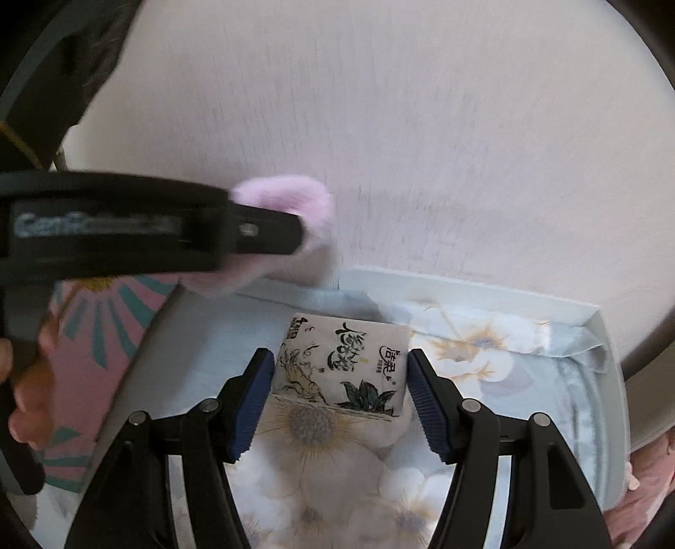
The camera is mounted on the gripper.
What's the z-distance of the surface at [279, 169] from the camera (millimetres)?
The camera is 192 millimetres from the surface at [279, 169].

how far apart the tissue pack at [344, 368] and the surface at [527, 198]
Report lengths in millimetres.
About 183 millimetres.

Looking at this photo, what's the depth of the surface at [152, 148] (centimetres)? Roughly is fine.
Roughly 19 centimetres from the viewpoint.

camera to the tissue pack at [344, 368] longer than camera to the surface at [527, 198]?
Nope

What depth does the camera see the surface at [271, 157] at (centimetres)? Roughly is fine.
Around 19 centimetres.

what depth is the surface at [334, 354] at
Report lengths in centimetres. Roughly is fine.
Its depth is about 11 centimetres.

